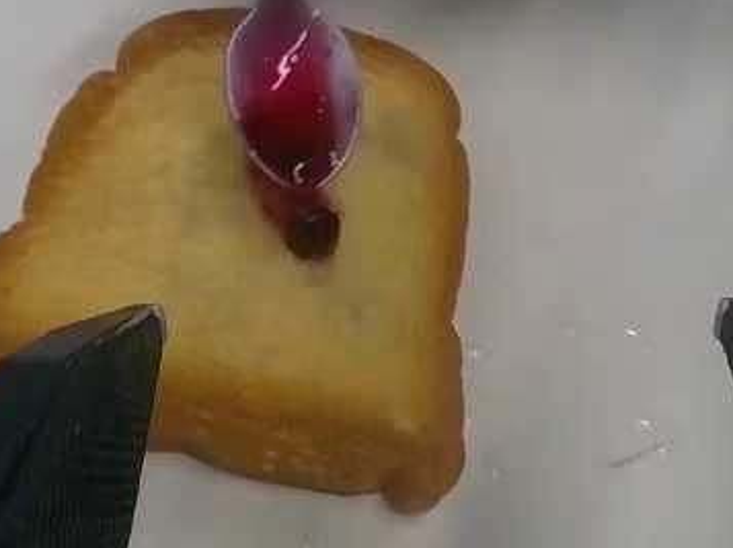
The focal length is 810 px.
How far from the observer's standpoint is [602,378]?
0.669 ft

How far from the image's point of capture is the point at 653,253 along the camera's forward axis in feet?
0.762

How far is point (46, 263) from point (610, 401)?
0.135m

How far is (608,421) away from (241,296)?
0.092 meters

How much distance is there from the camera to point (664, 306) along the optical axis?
22.1 cm

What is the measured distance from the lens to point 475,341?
20.6 cm

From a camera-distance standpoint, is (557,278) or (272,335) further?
(557,278)

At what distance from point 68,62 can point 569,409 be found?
0.176m

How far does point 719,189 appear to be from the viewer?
0.831 feet

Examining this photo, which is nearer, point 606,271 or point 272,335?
point 272,335

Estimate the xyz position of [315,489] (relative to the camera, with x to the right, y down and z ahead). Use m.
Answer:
(-0.011, 0.046, 0.175)

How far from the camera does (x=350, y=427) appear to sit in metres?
0.165

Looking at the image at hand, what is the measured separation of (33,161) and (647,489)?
17.7 cm

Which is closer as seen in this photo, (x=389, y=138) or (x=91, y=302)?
(x=91, y=302)

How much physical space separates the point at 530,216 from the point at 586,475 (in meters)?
0.078

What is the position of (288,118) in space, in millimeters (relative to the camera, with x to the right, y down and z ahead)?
(-17, -33, 173)

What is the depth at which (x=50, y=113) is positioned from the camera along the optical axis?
9.17 inches

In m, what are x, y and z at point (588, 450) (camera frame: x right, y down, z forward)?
(0.052, 0.041, 0.191)

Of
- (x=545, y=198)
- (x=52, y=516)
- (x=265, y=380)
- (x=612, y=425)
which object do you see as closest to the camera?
(x=52, y=516)

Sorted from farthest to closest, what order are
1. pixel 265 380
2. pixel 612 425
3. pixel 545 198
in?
pixel 545 198 → pixel 612 425 → pixel 265 380

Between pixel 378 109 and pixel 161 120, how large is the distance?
5.9 cm

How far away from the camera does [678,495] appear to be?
0.187 m

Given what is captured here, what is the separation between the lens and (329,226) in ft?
0.619
